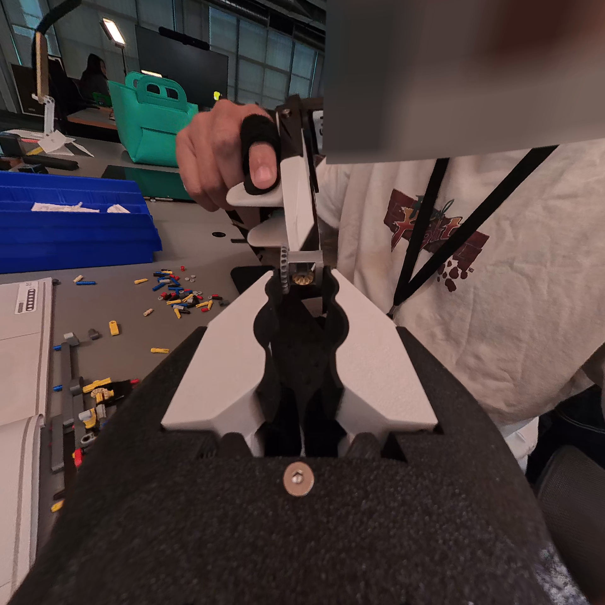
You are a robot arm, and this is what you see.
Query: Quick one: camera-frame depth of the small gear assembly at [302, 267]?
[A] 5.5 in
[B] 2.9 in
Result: [A]
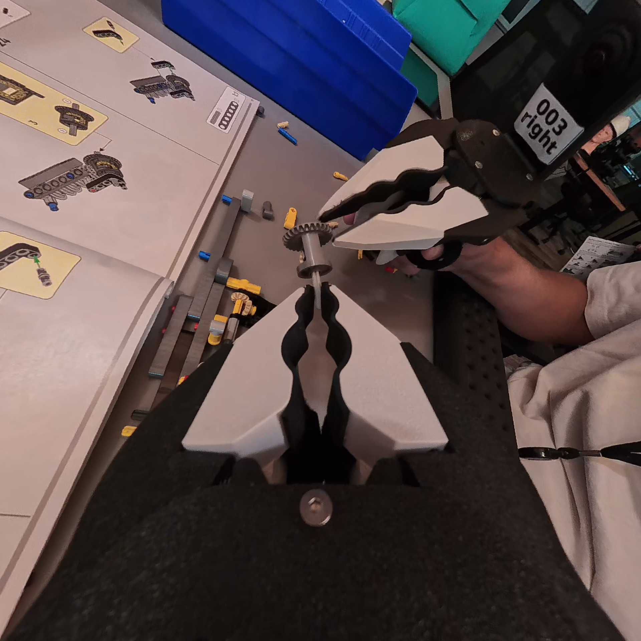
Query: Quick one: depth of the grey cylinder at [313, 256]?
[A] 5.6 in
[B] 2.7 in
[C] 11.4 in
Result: [A]
